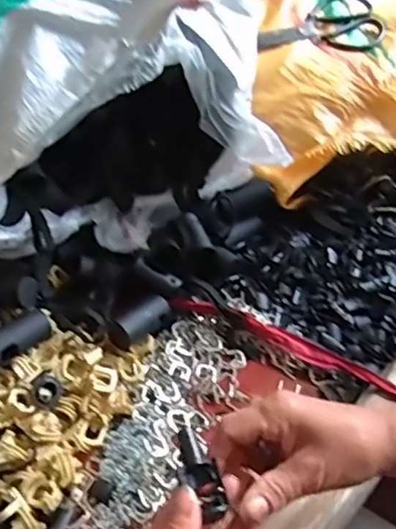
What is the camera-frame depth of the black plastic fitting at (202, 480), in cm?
34.9
